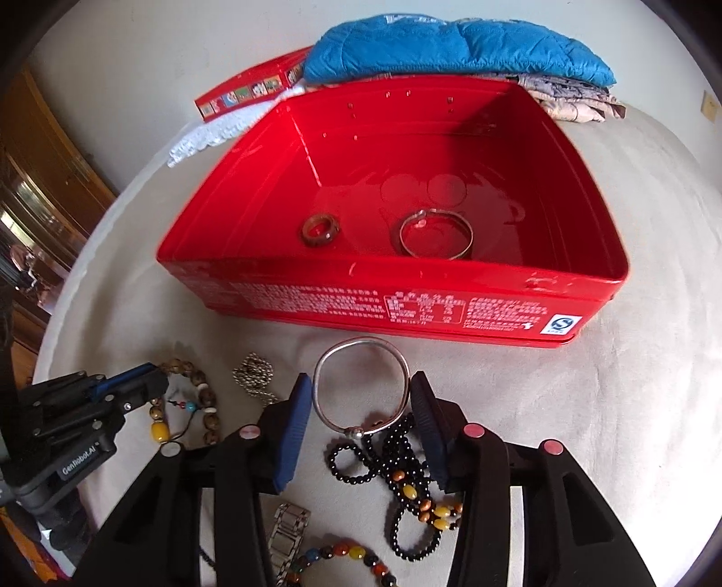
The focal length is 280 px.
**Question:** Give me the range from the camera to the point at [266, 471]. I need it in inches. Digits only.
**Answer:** 2.6

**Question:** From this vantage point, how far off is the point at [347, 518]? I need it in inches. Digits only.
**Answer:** 4.4

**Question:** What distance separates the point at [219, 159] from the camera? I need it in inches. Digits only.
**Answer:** 13.3

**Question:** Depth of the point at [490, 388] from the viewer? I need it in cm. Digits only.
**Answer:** 12.8

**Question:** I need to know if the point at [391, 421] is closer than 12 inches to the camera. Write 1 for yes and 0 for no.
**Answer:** 1

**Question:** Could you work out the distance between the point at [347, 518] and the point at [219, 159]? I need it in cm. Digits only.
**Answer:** 45.4

